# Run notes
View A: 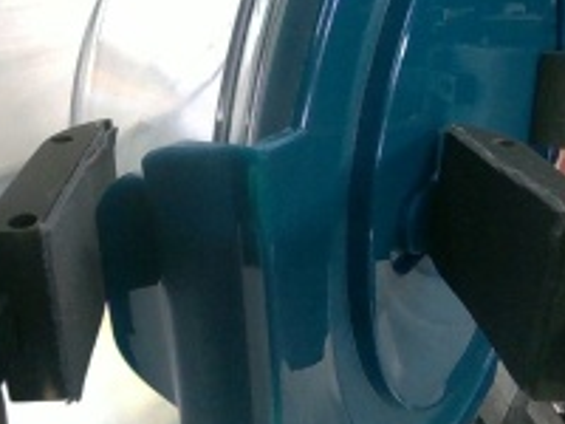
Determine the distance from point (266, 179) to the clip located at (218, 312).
about 2.1 cm
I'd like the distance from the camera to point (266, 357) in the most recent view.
about 8.7 cm
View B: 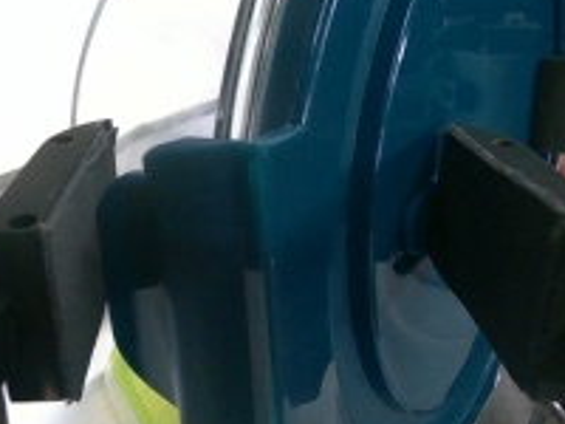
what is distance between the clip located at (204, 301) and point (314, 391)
about 2.3 cm
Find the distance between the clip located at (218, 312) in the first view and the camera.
about 8.7 cm
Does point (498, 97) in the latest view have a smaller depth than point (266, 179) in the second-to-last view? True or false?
false
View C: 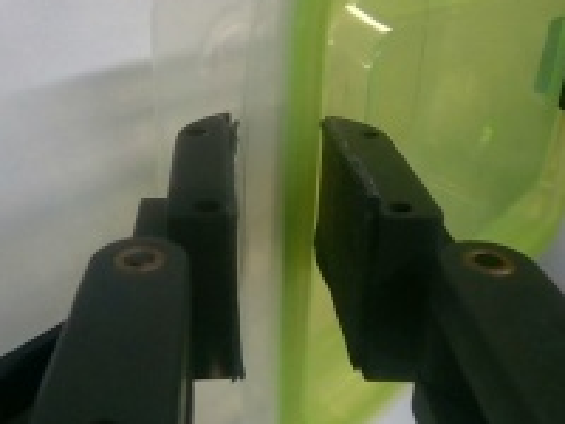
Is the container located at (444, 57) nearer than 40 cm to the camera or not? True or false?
true
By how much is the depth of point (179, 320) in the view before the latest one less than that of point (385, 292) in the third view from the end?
2.2 cm
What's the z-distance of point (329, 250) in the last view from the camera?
about 9.9 cm
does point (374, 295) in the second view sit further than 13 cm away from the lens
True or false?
false
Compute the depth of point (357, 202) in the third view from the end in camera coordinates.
about 9.6 cm
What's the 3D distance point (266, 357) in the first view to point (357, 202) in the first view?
about 2.7 cm
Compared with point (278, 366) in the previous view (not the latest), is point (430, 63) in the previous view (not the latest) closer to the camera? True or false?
false
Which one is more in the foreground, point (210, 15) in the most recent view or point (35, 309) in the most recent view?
point (35, 309) in the most recent view
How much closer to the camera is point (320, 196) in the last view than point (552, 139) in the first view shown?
6.4 cm
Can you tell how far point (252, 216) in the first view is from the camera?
about 8.0 cm
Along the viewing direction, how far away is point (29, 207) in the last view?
about 12.7 cm
